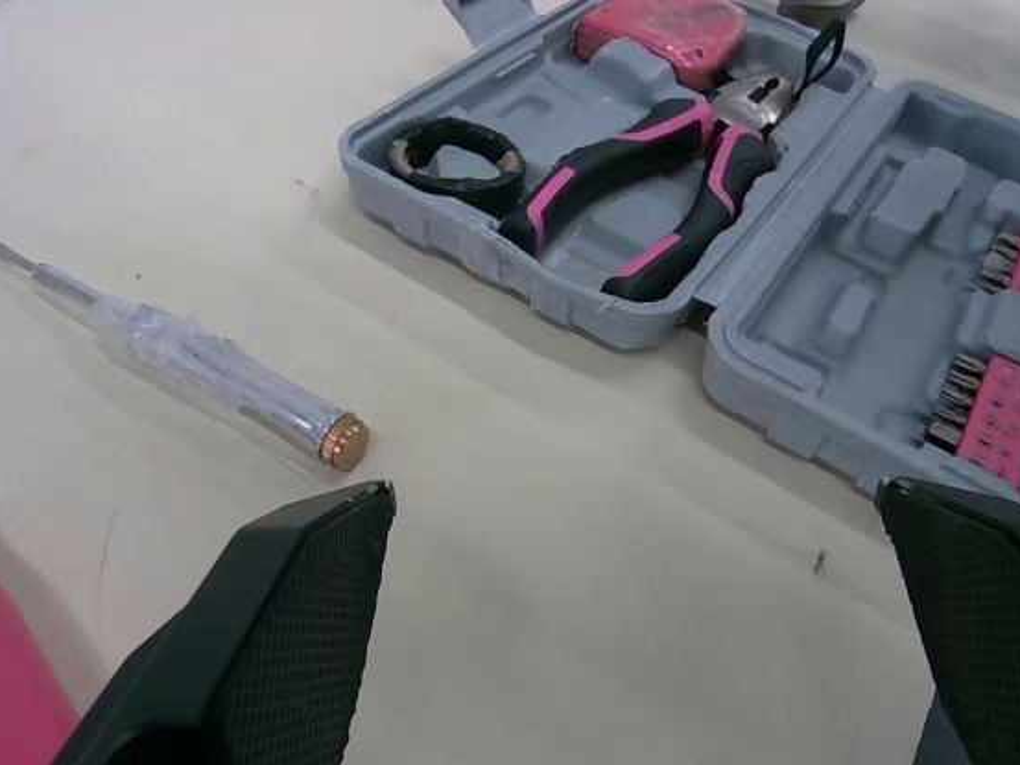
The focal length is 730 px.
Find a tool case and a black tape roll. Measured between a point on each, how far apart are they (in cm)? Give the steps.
Tool case: pixel (840, 294), depth ≈ 21.8 cm
Black tape roll: pixel (414, 146), depth ≈ 23.3 cm
Difference in the image plane ≈ 14.1 cm
Depth difference = 23.3 − 21.8 = 1.5 cm
Total distance = √(difference in the image plane² + depth difference²) = √(14.1² + 1.5²) = 14.2 cm
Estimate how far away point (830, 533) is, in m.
0.18
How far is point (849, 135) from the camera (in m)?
0.26
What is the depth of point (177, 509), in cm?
16.1
